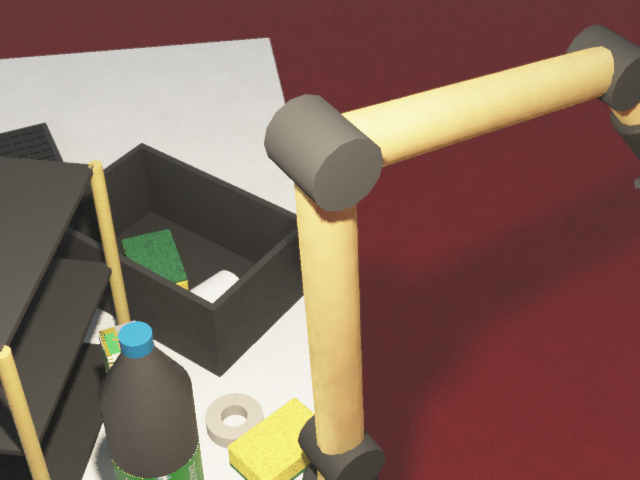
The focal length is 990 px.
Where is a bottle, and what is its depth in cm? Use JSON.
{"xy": [149, 412], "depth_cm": 89.3}
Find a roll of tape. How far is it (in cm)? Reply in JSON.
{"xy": [228, 409], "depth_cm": 118.8}
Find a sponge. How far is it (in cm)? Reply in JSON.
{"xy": [272, 446], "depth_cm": 112.1}
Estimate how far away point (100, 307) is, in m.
1.329
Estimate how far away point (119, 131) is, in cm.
164.0
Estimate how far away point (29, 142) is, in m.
1.587
